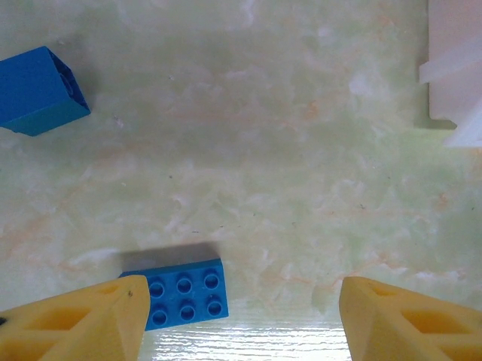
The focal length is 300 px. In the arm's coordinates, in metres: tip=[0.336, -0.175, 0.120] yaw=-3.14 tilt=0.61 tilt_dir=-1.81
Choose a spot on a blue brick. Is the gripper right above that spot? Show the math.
Blue brick: at (41, 94)
Spot straight below the gripper: (219, 236)
Offset right in the image ≈ -0.099 m
Offset up in the image ≈ 0.079 m
Image right, in the arm's axes = (cos(yaw), sin(yaw)) = (cos(-3.14), sin(-3.14)) = (-1.000, -0.002)
Image up, in the arm's axes = (-sin(yaw), cos(yaw)) = (0.002, -1.000)
Move = offset right × image right + offset up × image up = -0.099 × (-1.000, -0.002) + 0.079 × (0.002, -1.000) = (0.099, -0.079) m
New position = tip + move = (0.336, -0.175) + (0.099, -0.079) = (0.435, -0.254) m
Distance to move = √(0.099² + (-0.079)²) = 0.127 m
Lined up (within 0.02 m)? 0.127 ≥ 0.02, so no
